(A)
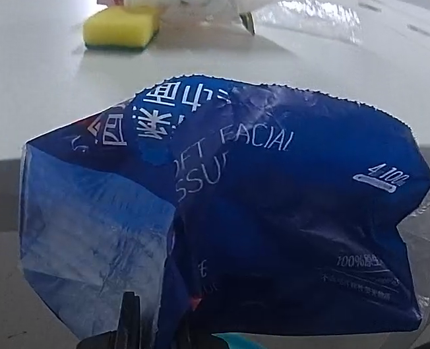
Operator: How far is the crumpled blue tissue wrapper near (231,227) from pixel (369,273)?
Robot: Just about 5.5 centimetres.
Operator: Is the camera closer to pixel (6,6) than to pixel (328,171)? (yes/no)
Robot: No.
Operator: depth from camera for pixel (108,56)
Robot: 33.3 centimetres, roughly.
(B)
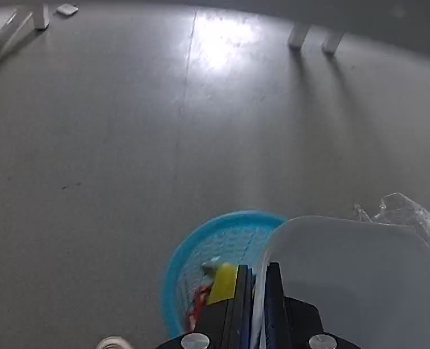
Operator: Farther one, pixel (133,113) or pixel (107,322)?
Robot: pixel (133,113)
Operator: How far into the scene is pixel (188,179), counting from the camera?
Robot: It's about 83.1 centimetres away.
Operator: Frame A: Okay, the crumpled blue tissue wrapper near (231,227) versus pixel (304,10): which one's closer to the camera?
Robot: The crumpled blue tissue wrapper near (231,227).
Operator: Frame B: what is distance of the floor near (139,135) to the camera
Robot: Somewhere near 88.8 centimetres.
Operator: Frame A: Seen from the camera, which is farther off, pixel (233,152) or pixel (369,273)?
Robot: Pixel (369,273) is the more distant one.
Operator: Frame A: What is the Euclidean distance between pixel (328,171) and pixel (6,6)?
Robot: ~60.2 centimetres
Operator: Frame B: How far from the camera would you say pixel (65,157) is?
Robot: Approximately 81.4 centimetres.
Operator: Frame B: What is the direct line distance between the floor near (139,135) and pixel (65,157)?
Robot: Approximately 20.1 centimetres.
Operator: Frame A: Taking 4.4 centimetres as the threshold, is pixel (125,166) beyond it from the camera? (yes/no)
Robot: Yes.
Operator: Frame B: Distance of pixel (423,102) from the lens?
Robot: Estimated at 123.2 centimetres.
